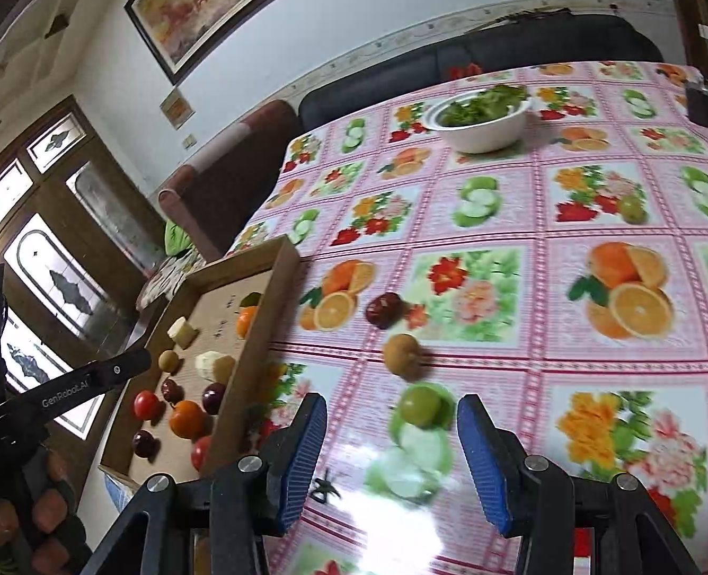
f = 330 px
Tell me the distance from the viewpoint to the spot at 429,444. [m] Just the number.
Answer:
0.167
At what distance from the camera does the spot at 309,531 appear in m? Just the number.
Answer:
0.156
In terms of depth, which comes first from the camera: the spot at 332,383 or the spot at 118,374?
Answer:
spot at 118,374
Estimate the camera's range to the spot at 522,361. [m] Just the number.
Answer:
0.173
